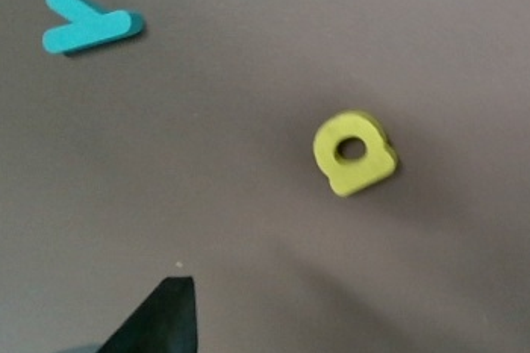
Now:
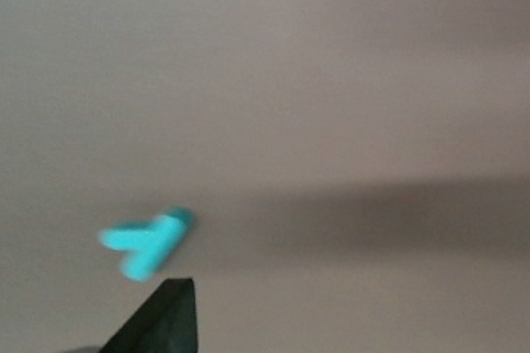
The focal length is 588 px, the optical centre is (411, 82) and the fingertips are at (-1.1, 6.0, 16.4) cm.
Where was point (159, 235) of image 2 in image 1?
[105, 23]
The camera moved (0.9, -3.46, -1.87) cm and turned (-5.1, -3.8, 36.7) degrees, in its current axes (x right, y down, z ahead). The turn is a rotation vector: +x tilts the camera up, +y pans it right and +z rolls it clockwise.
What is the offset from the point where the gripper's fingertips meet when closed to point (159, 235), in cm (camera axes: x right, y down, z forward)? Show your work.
Match in image 1: (105, 23)
Lens distortion: small
Corrected for the turn = (105, 23) rotated by (5.1, 3.8, -36.7) degrees = (160, 153)
Parallax in y = 153 - 235 = -82 px
Pixels from centre = 153 - 82 = 71 px
Depth = (focal length × move down - pixels from centre × move ahead) / parallax = (588 × (-3.46) - 71 × (-1.87)) / (-82) = (-2034.48 - (-132.77)) / (-82) = -1901.71 / (-82) = 23.2 cm
Right of the camera = (x - centre x) × depth / focal length = (159 - 411) × 23.2 / 588 = -9.9 cm
Down from the camera = (y - centre y) × depth / focal length = (235 - 82) × 23.2 / 588 = 6.0 cm
Offset = (right, down, depth) - fingertips = (-9.9, 6.0, 23.2) - (-1.1, 6.0, 16.4) = (-8.8, 0.0, 6.8) cm
If I closed now, would that point be between the fingertips? no
